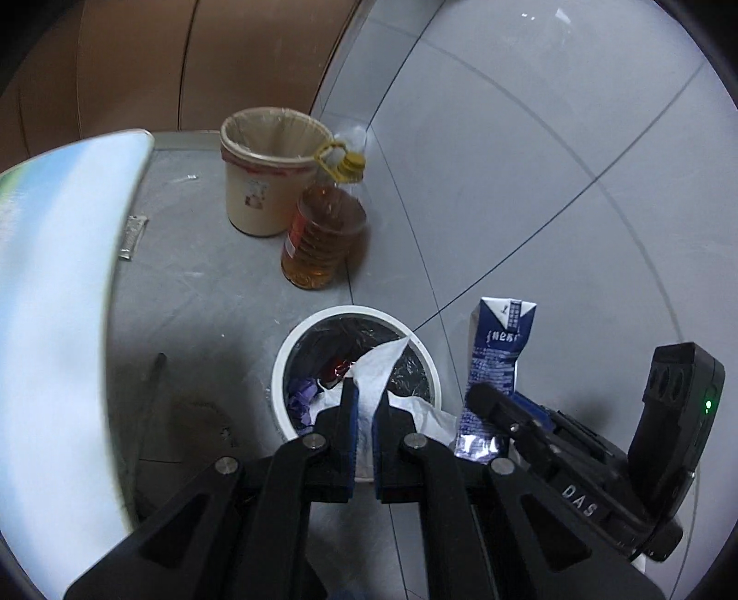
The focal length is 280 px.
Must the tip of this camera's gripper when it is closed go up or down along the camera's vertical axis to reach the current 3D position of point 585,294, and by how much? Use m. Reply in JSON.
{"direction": "up", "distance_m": 0.051}

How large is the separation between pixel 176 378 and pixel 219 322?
160 millimetres

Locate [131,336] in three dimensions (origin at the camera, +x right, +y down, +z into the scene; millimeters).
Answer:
(-511, 57, 461)

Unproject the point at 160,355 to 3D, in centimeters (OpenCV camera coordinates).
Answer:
(-43.2, 9.4, 47.7)

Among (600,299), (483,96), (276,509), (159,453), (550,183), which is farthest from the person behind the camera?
(159,453)

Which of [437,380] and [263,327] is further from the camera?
[263,327]

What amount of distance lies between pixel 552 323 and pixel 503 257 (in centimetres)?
10.4

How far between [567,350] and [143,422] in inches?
27.20

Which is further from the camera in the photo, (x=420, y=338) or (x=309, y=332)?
(x=420, y=338)

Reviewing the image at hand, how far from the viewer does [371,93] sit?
0.58m

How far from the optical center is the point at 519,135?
0.27 m

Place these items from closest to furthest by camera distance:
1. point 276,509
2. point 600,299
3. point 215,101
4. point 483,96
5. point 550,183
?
point 276,509
point 600,299
point 550,183
point 483,96
point 215,101

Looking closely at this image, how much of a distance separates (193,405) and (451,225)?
56.0 cm

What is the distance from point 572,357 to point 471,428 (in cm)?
15.6

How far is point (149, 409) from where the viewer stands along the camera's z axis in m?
0.42

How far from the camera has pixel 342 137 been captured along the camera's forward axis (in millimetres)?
657

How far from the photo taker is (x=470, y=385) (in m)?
0.16

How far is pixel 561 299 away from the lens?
0.783 feet

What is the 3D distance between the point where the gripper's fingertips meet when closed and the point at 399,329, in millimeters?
302

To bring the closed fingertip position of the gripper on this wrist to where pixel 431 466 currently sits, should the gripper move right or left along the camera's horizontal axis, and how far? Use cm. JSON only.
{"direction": "right", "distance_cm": 1.8}

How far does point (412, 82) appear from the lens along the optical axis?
18.67 inches

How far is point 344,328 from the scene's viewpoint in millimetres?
428

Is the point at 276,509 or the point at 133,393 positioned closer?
the point at 276,509

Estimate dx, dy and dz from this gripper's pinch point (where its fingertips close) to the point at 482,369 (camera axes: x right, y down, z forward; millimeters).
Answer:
(71, 1, 28)

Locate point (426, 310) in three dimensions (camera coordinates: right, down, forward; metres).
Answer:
(0.101, 0.000, 0.455)

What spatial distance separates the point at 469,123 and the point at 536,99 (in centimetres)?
12.9

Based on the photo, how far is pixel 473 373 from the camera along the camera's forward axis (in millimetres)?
161
